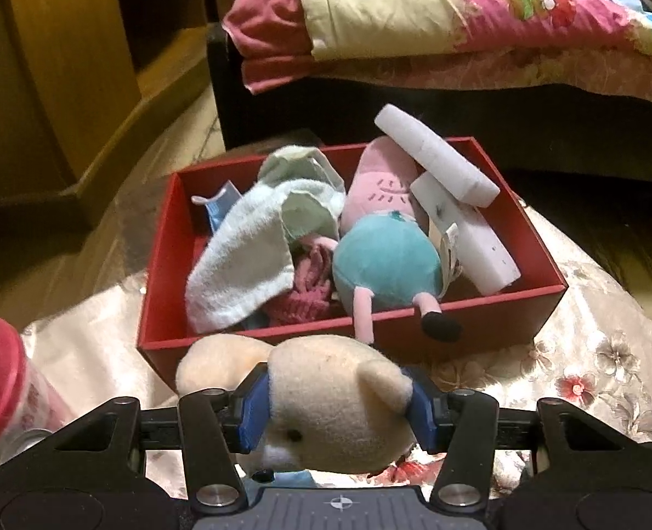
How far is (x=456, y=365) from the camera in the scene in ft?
0.958

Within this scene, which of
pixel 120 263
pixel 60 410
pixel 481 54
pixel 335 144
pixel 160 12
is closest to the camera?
pixel 60 410

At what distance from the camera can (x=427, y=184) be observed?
0.929ft

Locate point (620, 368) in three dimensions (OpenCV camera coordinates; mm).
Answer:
(249, 86, 273)

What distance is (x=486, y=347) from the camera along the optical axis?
11.43 inches

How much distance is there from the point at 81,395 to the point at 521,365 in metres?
0.352

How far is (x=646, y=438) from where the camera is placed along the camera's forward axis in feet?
0.757

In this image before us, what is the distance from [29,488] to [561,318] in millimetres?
365

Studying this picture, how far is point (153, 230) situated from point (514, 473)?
0.406 meters

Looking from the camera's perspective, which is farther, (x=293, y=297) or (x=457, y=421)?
(x=293, y=297)

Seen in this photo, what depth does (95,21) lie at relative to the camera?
2.090 feet

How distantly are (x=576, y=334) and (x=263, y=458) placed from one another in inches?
11.24

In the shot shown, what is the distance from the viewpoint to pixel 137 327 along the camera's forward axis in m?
0.321

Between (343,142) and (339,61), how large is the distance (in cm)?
11.8

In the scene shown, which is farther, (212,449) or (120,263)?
(120,263)

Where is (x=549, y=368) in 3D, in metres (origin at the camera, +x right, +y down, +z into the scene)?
(0.176, 0.081, 0.283)

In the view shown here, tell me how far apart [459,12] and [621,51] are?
269mm

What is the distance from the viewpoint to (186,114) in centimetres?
109.8

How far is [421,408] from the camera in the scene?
0.108 m

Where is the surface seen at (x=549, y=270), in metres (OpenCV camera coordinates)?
(0.158, 0.003, 0.261)

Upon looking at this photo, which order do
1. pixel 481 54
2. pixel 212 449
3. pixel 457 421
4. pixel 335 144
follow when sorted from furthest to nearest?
pixel 335 144, pixel 481 54, pixel 457 421, pixel 212 449

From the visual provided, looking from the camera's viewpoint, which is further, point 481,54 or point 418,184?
point 481,54

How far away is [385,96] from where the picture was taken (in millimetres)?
498
